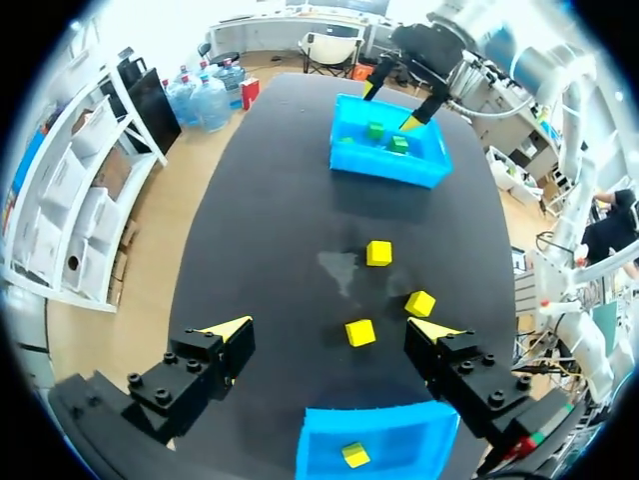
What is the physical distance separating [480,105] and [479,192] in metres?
1.92

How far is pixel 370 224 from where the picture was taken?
0.35 meters

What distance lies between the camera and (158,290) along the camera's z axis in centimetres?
88.7

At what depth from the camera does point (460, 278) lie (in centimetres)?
33.3

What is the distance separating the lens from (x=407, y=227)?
1.159 ft

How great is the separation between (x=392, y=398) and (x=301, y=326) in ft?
0.61

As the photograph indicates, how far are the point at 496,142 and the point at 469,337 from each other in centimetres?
229.4

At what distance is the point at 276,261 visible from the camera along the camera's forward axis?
30.6cm

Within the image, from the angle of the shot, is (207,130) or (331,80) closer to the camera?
(331,80)

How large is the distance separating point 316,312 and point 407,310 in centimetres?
14.3

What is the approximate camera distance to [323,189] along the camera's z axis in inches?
14.12

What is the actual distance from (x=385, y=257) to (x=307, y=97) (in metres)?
0.46

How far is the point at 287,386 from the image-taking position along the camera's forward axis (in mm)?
243

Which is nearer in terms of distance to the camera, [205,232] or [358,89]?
[205,232]

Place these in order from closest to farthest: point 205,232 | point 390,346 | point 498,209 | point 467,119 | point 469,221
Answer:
point 390,346, point 205,232, point 469,221, point 498,209, point 467,119

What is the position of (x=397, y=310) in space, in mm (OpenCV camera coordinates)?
(106, 102, 302)

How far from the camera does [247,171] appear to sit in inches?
13.92

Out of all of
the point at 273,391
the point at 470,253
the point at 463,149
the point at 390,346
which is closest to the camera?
the point at 273,391

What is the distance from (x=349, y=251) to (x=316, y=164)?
0.18 metres

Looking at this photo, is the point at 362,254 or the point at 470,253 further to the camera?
the point at 470,253

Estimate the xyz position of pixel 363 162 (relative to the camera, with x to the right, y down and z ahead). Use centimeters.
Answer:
(6.1, -14.2, 34.4)

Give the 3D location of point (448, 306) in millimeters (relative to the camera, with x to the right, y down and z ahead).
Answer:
(208, 108, 313)

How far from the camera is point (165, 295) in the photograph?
34.95 inches
